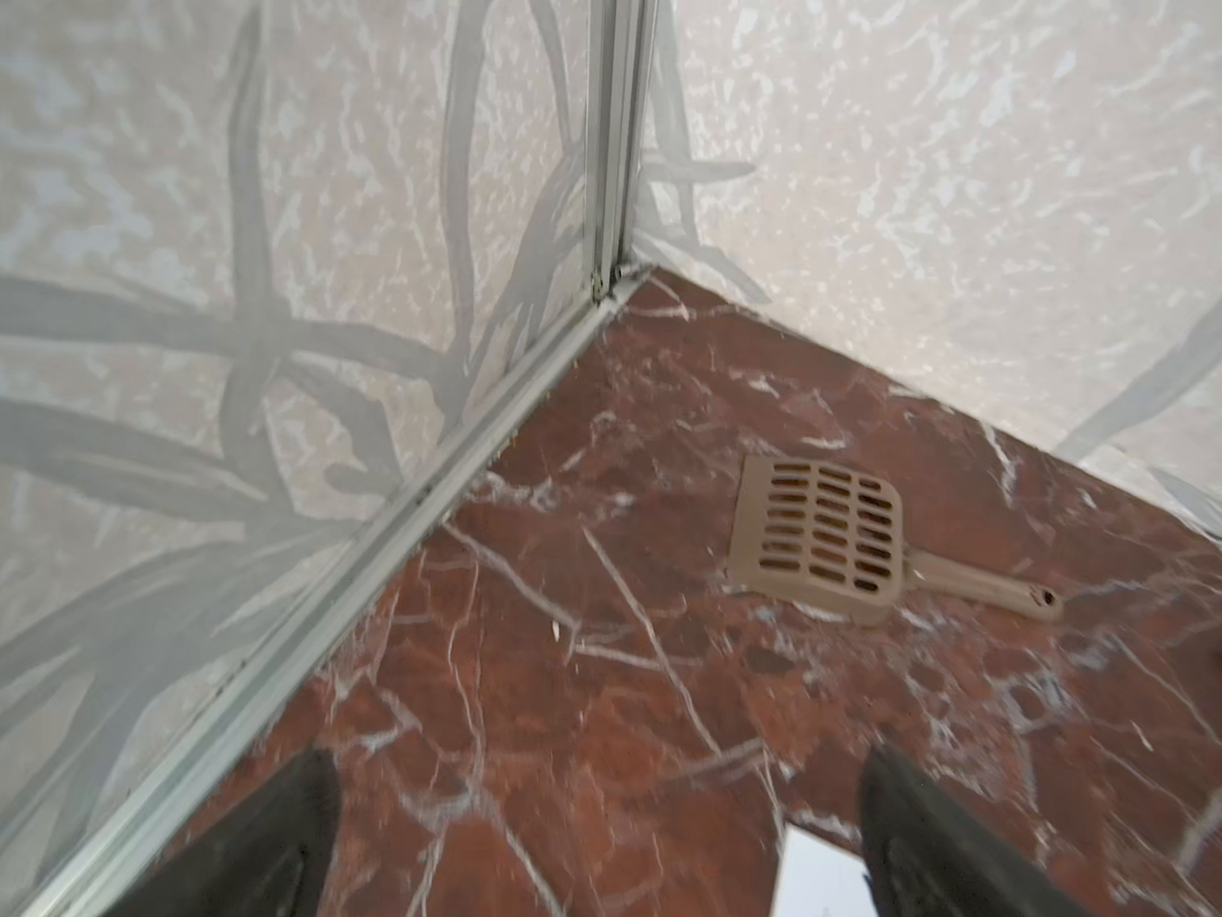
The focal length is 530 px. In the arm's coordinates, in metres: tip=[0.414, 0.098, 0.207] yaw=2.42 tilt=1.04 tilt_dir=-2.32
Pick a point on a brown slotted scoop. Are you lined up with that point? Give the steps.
Brown slotted scoop: pixel (819, 550)
Spot straight below the gripper: (570, 813)
Gap right in the image ≈ 0.142 m
Gap up in the image ≈ 0.123 m
Image right, in the arm's axes = (cos(yaw), sin(yaw)) = (cos(2.42), sin(2.42)) = (-0.751, 0.661)
Image up, in the arm's axes = (-sin(yaw), cos(yaw)) = (-0.661, -0.751)
Move = gap right · image right + gap up · image up = 0.142 · (-0.751, 0.661) + 0.123 · (-0.661, -0.751) = (-0.188, 0.001) m
New position = tip + move = (0.414, 0.098) + (-0.188, 0.001) = (0.226, 0.099) m
Distance to move = √((-0.188)² + 0.001²) = 0.188 m
Lined up (within 0.02 m)? 0.188 ≥ 0.02, so no
